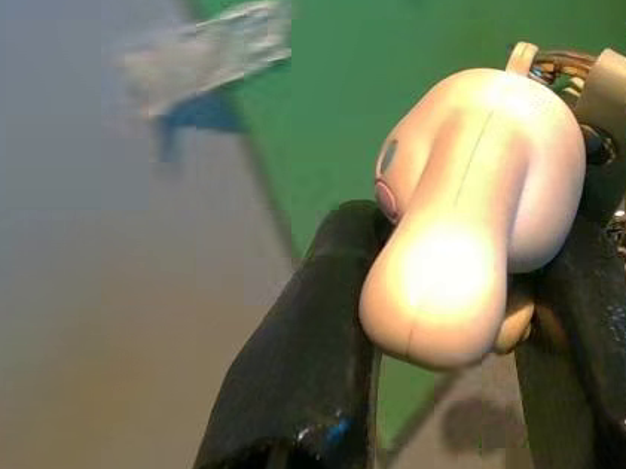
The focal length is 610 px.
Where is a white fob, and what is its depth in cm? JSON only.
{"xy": [475, 210], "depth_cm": 6.8}
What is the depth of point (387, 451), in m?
0.454
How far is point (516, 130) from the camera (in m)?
0.074
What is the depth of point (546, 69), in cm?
9.3
